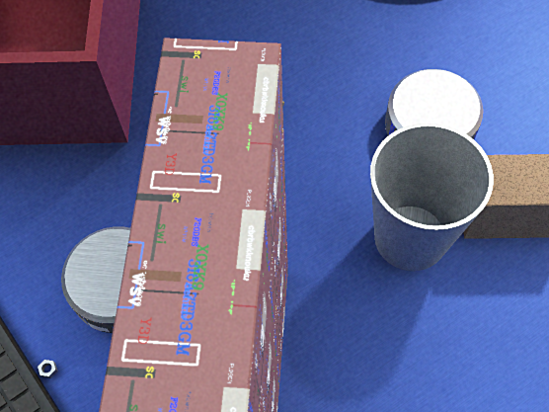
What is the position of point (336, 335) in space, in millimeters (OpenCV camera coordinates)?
(51, 107, 610)

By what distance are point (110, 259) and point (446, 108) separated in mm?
322

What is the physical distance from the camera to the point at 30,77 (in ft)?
2.011

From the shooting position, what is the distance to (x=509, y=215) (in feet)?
1.989

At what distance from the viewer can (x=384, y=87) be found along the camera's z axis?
0.722m

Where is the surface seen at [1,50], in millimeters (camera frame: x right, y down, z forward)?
(-271, -154, 751)

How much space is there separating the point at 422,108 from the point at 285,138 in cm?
12.7

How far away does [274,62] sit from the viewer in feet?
1.202

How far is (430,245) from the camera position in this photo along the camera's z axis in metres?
0.565

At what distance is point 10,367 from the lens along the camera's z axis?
58.8 centimetres

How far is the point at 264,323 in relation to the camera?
1.186 feet

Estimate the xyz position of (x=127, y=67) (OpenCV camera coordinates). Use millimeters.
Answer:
(-138, -130, 711)

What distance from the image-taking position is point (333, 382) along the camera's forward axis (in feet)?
1.942

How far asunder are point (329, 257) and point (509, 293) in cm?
15.5

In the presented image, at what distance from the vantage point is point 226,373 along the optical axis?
296 millimetres
